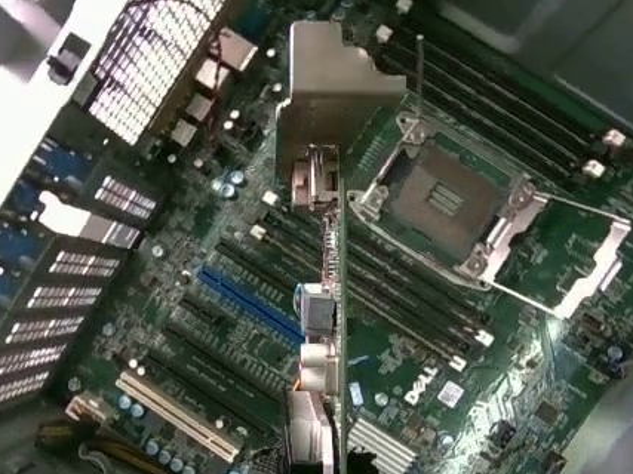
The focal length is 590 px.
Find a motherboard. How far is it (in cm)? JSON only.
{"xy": [516, 259], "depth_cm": 34.7}
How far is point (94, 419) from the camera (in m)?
0.33
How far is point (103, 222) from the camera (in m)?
0.30
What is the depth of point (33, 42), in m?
0.38
